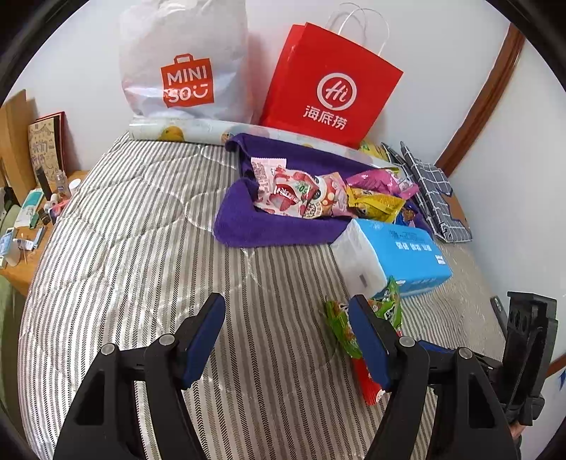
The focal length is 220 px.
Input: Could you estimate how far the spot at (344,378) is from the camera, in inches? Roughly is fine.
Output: It's roughly 6in from the lens.
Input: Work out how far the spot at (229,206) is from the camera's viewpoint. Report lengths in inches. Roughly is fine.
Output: 8in or so.
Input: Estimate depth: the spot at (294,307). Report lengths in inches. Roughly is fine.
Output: Approximately 8in.
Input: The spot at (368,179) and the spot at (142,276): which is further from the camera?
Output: The spot at (368,179) is further away.
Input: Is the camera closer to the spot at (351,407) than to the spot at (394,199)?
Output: yes
